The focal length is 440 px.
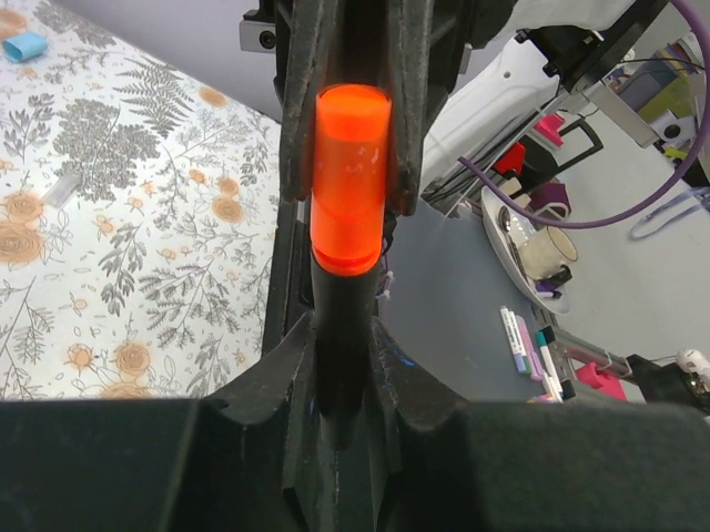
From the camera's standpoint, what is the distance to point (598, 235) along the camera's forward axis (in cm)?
238.5

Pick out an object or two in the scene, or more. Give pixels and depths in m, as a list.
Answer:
- short black marker (338, 354): 0.116 m
- bright orange cap (351, 177): 0.082 m

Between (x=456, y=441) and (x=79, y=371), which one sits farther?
(x=79, y=371)

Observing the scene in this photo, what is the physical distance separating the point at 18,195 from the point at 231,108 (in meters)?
0.333

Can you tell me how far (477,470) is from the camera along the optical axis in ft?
0.101

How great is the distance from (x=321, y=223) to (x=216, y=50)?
26.13 inches

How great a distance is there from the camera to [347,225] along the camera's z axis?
9.5 cm

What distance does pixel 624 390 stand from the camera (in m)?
0.853

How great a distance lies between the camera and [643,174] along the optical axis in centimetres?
231.8

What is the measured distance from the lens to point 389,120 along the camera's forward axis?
82 millimetres

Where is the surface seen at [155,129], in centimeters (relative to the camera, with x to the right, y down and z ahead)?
(-23.5, -17.4, 53.3)

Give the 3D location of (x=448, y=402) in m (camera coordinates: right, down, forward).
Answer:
(0.017, 0.023, 0.074)

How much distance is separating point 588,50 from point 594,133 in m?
1.666

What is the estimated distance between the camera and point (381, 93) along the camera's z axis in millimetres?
84

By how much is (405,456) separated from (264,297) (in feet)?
1.455

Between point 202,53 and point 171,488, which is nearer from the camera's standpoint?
point 171,488

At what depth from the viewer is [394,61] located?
0.084 meters

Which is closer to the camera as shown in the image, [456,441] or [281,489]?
[456,441]
